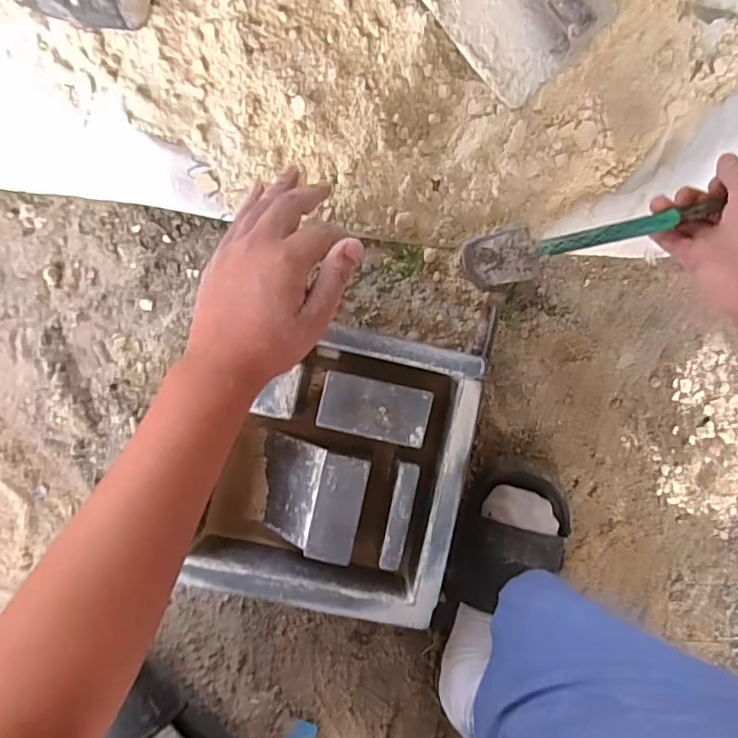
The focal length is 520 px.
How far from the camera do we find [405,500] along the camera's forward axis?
1.462 ft

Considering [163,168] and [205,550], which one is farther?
[163,168]

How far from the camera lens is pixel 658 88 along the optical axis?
53.3 centimetres

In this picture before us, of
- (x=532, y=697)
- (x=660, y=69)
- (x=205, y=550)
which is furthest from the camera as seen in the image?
(x=660, y=69)

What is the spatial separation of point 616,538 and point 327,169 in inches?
20.17

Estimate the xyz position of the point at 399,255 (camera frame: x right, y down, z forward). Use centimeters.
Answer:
(3.6, -12.0, 56.1)

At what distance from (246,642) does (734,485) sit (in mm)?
578

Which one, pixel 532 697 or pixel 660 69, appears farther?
pixel 660 69

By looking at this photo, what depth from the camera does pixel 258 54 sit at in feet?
1.715

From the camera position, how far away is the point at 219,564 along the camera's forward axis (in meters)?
0.445

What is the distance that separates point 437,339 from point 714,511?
0.384 metres

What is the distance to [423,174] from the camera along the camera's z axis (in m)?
0.534

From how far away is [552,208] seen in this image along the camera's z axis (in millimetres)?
548

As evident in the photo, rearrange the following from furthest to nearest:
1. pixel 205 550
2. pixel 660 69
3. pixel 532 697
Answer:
1. pixel 660 69
2. pixel 205 550
3. pixel 532 697

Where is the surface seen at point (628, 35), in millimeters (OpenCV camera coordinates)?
(270, -343, 528)

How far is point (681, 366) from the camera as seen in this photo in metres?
0.576

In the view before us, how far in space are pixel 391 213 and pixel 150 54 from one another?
273mm

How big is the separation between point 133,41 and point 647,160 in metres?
0.534

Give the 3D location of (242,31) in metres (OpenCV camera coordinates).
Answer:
(-0.117, -0.320, 0.518)

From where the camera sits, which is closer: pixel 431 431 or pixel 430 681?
pixel 431 431

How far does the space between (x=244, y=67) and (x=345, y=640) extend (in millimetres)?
592

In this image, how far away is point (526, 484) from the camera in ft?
1.701

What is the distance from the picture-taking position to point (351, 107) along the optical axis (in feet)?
1.729
